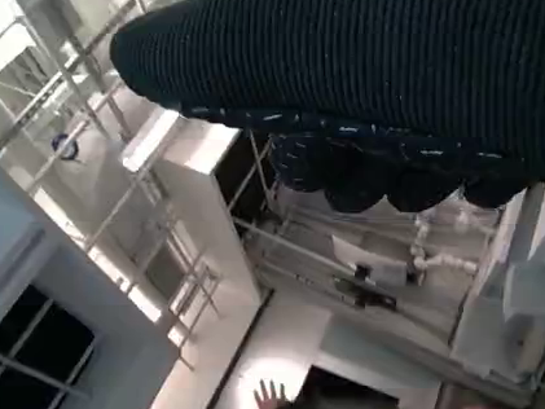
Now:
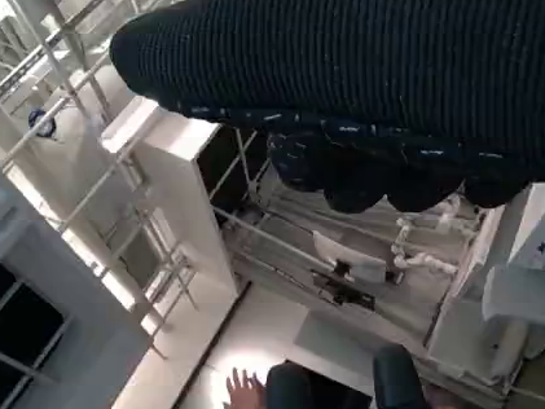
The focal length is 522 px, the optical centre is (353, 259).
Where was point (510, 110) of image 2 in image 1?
on the gripper
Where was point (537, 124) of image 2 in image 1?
on the gripper
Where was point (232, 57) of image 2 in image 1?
on the gripper
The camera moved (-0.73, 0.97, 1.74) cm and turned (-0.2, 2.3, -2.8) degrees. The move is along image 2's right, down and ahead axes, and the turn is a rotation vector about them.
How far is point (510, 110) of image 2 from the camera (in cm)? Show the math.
Match in image 1: it moves with the camera, so can't triangulate
Estimated depth ≈ 7.4 cm
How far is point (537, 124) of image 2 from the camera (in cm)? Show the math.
Match in image 1: it moves with the camera, so can't triangulate
Estimated depth ≈ 7.4 cm
